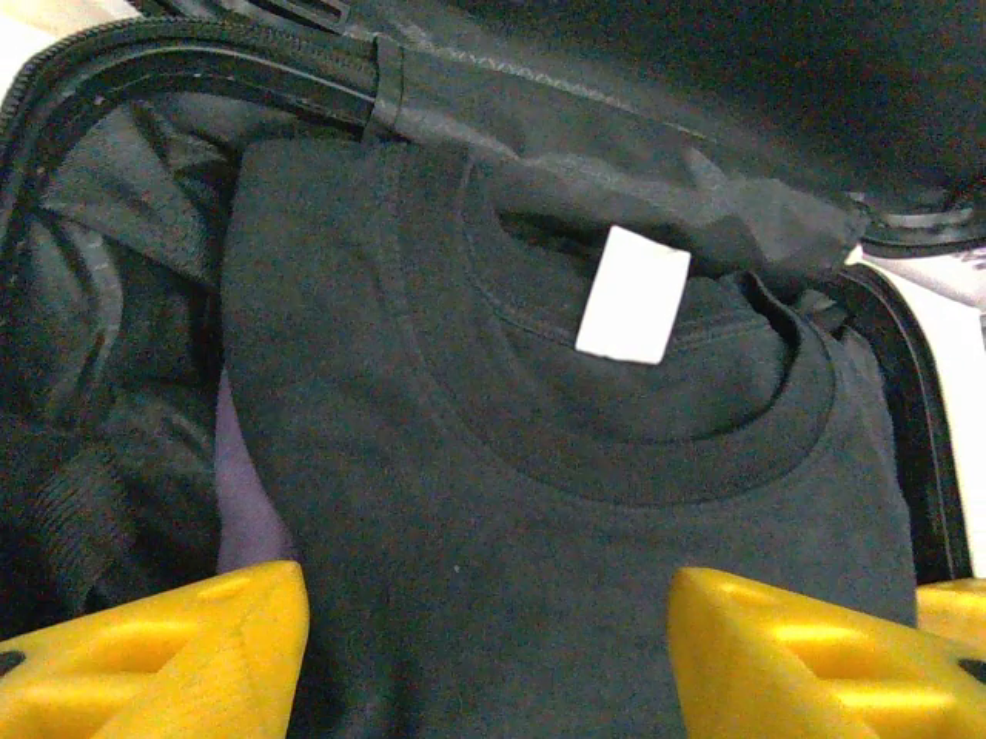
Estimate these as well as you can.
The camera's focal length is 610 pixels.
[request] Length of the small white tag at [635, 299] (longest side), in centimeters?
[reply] 4.6 cm
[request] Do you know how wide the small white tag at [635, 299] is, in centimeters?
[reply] 3.2 cm
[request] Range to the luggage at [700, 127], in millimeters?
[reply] 227 mm
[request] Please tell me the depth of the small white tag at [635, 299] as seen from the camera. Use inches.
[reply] 8.5 in
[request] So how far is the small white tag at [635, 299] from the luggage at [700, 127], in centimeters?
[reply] 7.3 cm
